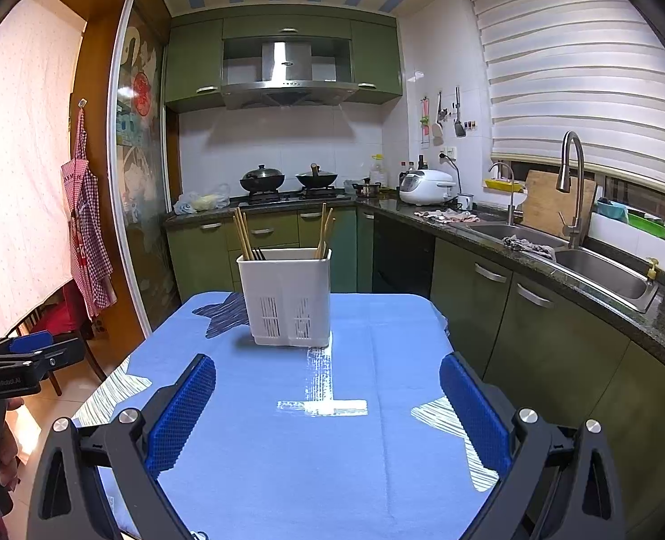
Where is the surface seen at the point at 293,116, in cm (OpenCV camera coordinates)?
(-31.2, -126.7, 201.7)

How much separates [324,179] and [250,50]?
1.27 m

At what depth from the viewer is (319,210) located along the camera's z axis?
1.78 m

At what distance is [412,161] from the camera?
1918 mm

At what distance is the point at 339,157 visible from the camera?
7.315 ft

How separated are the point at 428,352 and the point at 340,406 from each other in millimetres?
184

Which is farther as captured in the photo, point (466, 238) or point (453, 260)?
point (453, 260)

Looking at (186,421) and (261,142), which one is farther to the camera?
(261,142)

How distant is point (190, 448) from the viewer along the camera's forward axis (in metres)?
0.25

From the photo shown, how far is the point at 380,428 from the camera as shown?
294 millimetres

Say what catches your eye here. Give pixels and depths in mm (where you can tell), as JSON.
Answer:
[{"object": "sink", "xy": [596, 273]}, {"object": "white slotted utensil holder", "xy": [287, 295], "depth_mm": 423}]

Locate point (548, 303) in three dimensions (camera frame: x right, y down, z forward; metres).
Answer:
(0.542, 0.075, 0.533)

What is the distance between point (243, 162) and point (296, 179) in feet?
1.52

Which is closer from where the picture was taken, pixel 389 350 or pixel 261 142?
pixel 389 350

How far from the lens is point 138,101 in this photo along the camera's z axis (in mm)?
1054

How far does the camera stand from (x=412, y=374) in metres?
0.38

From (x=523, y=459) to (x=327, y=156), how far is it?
2384mm

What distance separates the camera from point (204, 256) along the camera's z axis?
65.95 inches
